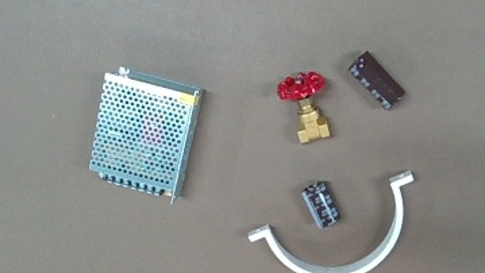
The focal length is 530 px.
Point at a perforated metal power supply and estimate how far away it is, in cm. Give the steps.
Position in the image: (147, 112)
Endpoints: (130, 187), (155, 76)
Size in the image = sqrt((155 - 130)^2 + (187 - 76)^2) = 114 px
Real size: about 12.7 cm
Depth = focal length * real size / size in the image = 530 * 12.7 / 114 = 59.0 cm
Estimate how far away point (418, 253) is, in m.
0.621
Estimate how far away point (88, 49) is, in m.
0.585
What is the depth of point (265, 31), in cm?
57.4
